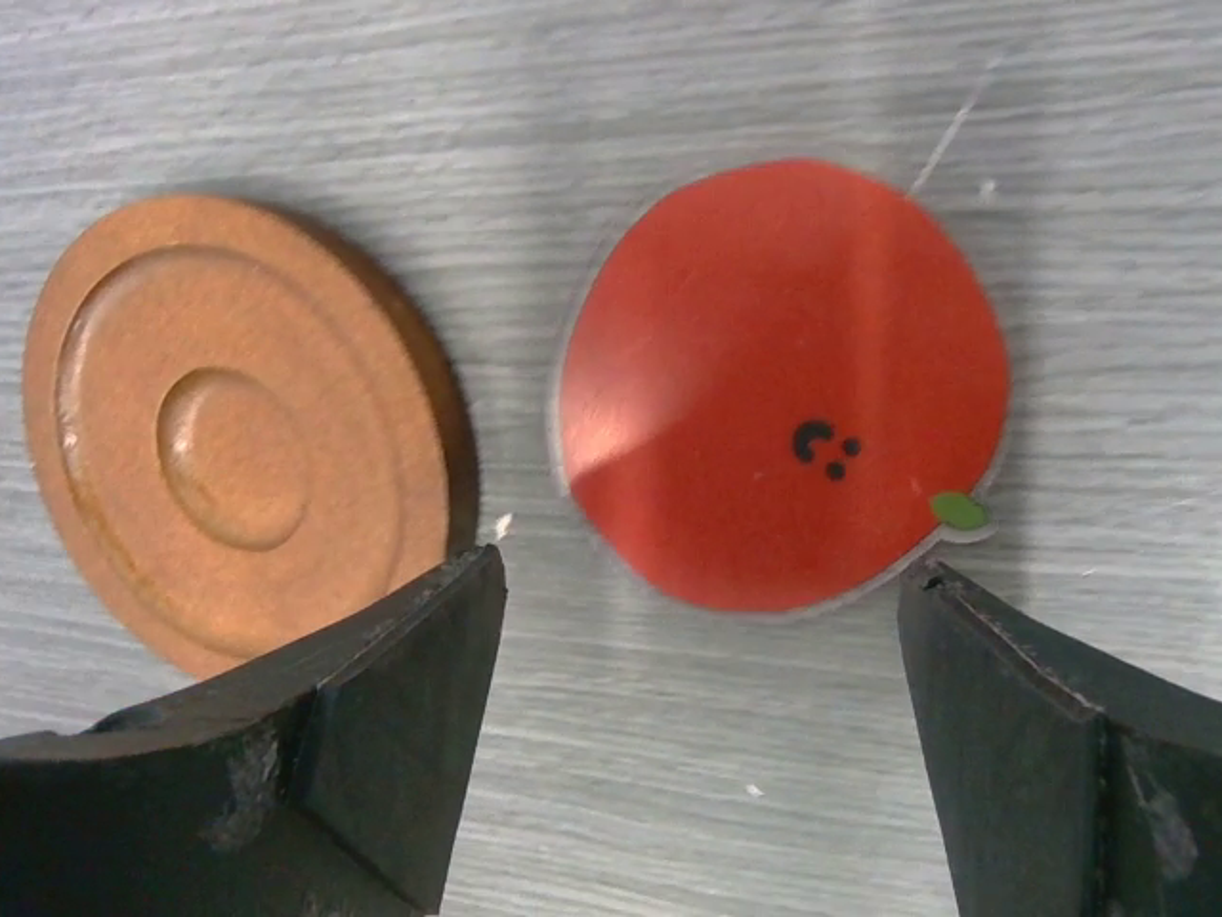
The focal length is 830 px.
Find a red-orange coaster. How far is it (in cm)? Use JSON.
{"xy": [787, 371], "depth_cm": 14.5}
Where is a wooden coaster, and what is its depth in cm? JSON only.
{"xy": [249, 425], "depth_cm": 17.4}
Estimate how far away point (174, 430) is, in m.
0.180
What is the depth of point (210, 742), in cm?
6.3
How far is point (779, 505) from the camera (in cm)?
15.2
